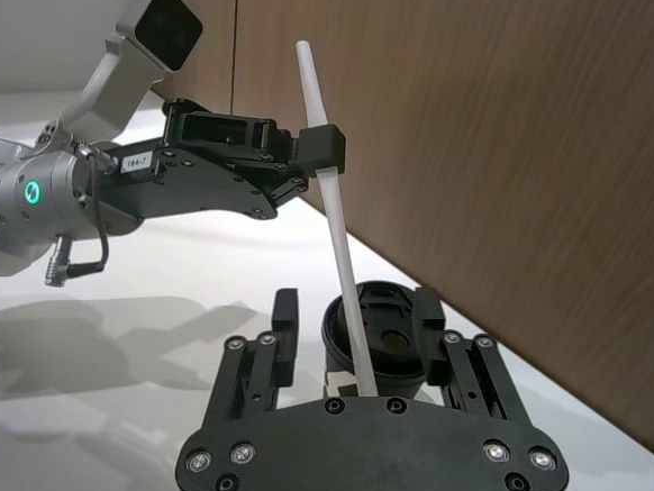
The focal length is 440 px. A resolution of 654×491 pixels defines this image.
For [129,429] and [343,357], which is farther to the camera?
[129,429]

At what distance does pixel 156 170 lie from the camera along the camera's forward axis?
0.239 metres

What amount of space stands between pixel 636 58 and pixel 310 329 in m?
0.348

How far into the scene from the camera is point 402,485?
0.326 ft

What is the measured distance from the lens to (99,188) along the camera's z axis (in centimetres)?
25.2

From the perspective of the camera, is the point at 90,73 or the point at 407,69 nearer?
the point at 407,69

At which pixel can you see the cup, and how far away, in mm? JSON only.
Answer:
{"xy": [387, 336], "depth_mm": 299}

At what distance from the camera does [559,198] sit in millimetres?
381

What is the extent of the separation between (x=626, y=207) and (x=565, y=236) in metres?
0.054

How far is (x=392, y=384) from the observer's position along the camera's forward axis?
287 mm

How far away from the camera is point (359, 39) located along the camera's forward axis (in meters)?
0.504

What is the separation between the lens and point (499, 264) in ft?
1.449

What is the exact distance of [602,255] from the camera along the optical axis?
1.199 ft

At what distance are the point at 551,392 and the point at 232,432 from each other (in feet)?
1.277

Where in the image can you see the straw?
(344, 258)

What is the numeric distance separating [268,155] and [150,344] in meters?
0.262

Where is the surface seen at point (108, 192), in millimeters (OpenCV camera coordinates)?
(-129, -31, 259)

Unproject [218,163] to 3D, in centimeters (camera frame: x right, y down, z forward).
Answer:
(-5.5, -4.1, 22.2)

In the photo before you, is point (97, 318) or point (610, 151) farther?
point (97, 318)
